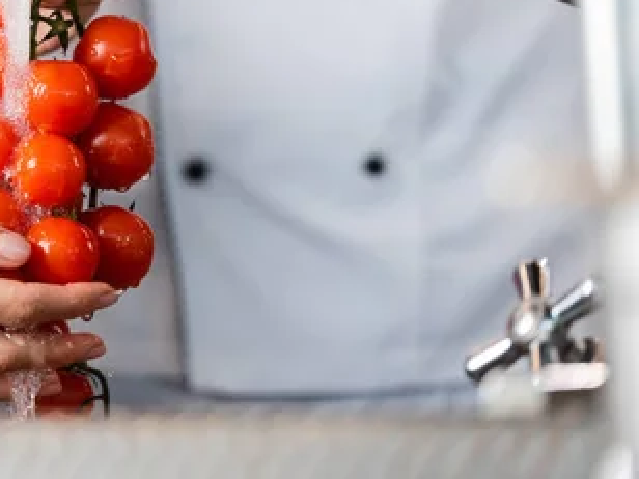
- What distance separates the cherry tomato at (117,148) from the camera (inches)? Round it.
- Approx. 44 in.
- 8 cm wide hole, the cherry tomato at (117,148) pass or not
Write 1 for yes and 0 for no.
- 1
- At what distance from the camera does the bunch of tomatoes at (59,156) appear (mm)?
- Approx. 1077 mm.
